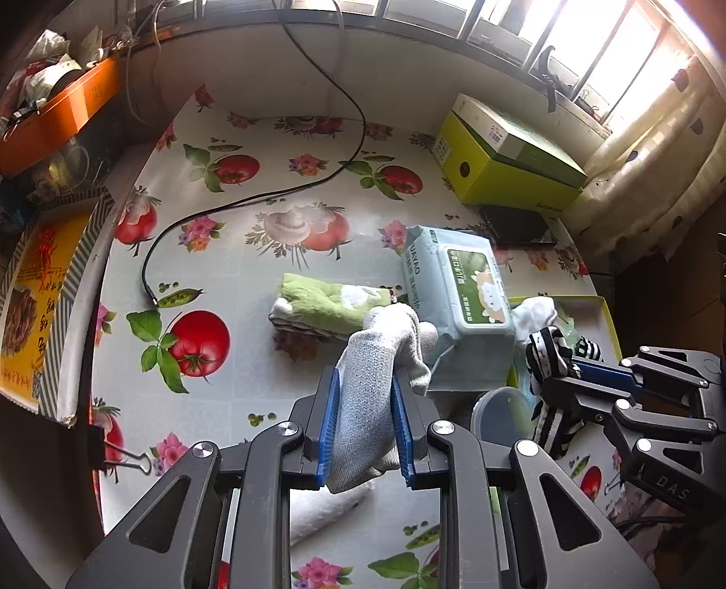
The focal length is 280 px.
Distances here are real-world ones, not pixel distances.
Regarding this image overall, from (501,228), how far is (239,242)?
0.373 metres

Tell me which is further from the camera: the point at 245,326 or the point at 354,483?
the point at 245,326

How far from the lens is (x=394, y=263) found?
1.058ft

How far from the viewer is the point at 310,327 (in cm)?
25.0

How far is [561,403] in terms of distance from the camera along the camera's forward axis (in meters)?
0.115

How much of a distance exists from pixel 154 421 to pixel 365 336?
0.240 m

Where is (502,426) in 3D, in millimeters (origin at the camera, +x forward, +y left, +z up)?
(206, -125, -108)

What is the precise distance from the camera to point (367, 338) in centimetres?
10.9

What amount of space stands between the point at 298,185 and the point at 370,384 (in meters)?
0.323

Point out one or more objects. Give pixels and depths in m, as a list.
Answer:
- desk (253, 280): 0.278 m
- pale grey knitted sock (379, 363): 0.104 m

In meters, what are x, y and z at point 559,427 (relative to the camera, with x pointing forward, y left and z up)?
(0.115, -0.110, -0.069)

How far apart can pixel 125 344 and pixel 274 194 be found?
0.845 ft

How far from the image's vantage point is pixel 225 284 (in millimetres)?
269

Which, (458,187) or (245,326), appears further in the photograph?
(458,187)

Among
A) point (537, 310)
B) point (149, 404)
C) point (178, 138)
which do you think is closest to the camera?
point (149, 404)

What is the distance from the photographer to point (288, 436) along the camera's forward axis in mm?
75

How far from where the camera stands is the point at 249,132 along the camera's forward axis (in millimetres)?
376

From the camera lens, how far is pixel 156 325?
0.764ft
